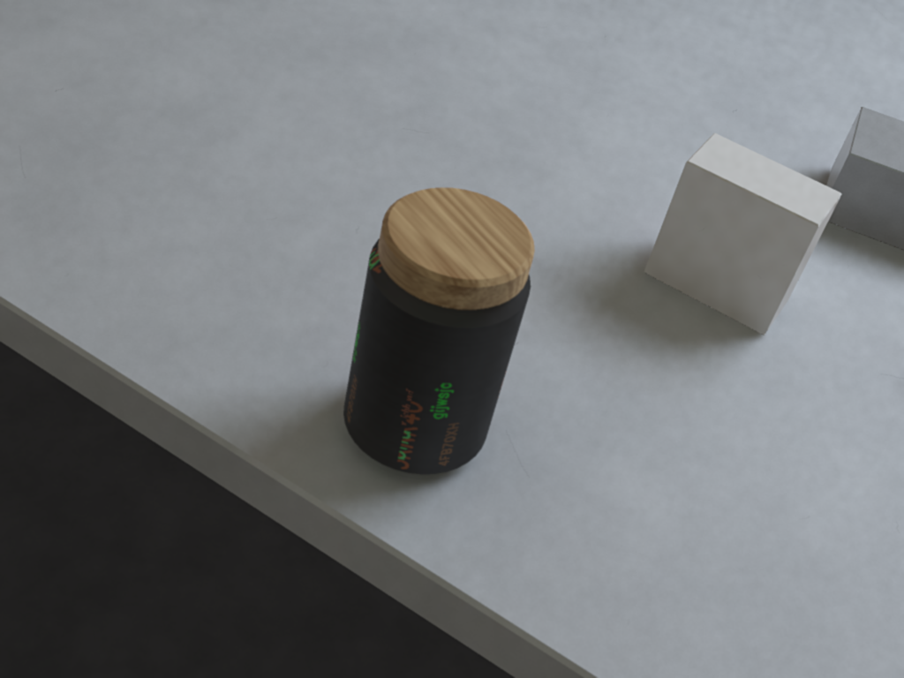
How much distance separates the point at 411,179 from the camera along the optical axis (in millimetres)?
657

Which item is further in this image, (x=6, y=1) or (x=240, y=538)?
(x=240, y=538)

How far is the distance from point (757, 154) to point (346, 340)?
0.232 metres

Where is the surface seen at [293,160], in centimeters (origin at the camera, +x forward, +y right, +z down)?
(65.0, -8.8, -9.9)

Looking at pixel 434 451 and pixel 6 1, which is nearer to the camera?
pixel 434 451

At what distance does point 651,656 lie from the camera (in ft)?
1.498

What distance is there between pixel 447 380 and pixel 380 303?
4.0 centimetres

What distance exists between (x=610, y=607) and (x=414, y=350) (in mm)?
132

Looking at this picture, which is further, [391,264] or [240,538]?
[240,538]

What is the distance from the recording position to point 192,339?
1.759 ft

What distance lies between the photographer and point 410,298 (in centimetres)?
43.8

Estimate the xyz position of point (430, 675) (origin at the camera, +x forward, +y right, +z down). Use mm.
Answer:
(1164, -22, 335)

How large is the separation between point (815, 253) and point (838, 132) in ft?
0.484

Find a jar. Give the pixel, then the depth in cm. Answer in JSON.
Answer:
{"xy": [436, 328], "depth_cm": 43.8}

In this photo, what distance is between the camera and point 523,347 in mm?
573

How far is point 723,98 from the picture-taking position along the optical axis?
0.789m

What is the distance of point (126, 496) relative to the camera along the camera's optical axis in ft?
4.116

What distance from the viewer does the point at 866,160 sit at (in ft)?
2.197
